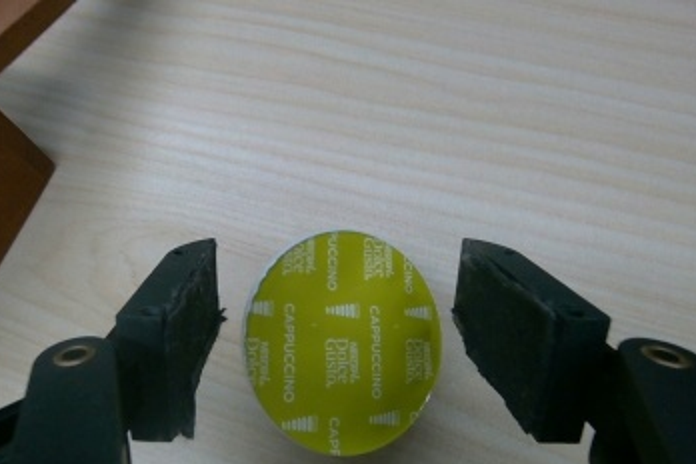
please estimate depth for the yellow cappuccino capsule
About 3.3 inches from the camera.
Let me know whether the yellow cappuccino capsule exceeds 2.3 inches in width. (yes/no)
No
